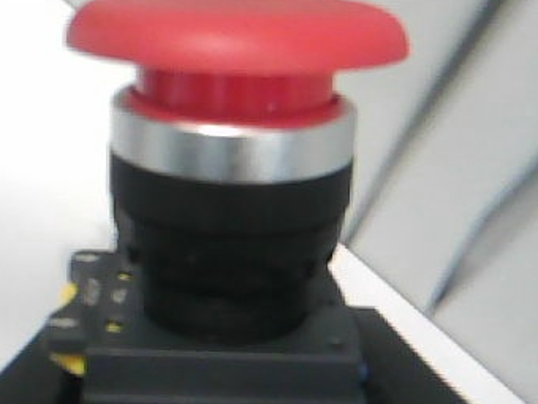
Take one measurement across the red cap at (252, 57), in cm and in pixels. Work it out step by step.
Physical size: about 3.2 cm
Opposite edges: (90, 52), (390, 62)
Size in the image = sqrt((390 - 90)^2 + (62 - 52)^2) = 300 px
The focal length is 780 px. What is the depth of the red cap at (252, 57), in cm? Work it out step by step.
Distance = focal length * physical size / size in the image = 780 * 3.2 / 300 = 8.3 cm
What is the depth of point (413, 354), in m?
0.099
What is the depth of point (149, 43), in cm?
7.8
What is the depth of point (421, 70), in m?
0.495
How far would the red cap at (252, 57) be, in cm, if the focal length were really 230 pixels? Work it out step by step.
Distance = focal length * physical size / size in the image = 230 * 3.2 / 300 = 2.5 cm
